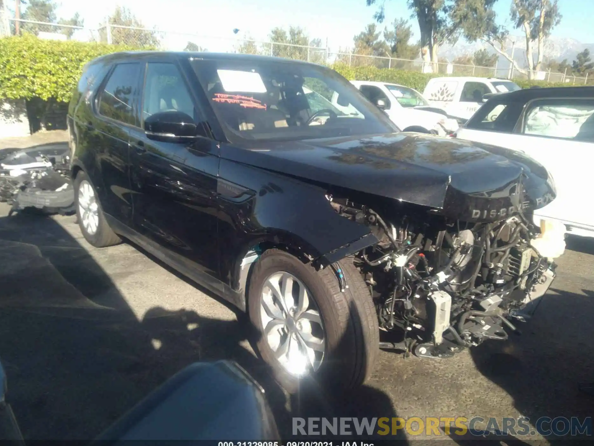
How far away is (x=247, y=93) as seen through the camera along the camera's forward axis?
3427mm

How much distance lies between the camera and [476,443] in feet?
8.33

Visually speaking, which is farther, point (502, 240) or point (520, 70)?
point (520, 70)

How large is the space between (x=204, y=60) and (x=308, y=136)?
100 cm

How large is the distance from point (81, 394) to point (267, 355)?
113 cm

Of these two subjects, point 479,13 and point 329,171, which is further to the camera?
point 479,13

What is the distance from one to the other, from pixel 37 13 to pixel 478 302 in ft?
197

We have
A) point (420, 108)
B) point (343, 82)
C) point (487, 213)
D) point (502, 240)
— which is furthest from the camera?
point (420, 108)

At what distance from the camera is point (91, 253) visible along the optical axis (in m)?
5.10

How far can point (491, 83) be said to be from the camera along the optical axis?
13647mm

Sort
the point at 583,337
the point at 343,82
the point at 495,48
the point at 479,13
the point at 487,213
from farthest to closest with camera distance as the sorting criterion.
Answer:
the point at 495,48 > the point at 479,13 > the point at 343,82 > the point at 583,337 > the point at 487,213

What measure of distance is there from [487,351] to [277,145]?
6.84 ft

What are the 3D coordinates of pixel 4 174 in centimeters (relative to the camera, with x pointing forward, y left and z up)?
(649, 397, 66)

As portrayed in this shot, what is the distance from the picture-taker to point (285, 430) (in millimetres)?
2612

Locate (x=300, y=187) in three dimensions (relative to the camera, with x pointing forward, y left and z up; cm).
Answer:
(264, -2, 20)

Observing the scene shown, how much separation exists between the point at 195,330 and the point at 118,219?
1433 millimetres

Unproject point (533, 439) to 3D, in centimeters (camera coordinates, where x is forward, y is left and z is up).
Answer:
(257, -128, -117)

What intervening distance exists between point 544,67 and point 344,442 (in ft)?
183

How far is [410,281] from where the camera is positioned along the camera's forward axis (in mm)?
2594

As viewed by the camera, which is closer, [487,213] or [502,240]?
[487,213]

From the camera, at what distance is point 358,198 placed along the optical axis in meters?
2.55

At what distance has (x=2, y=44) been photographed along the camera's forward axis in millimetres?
10040

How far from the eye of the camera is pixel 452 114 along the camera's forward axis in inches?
544
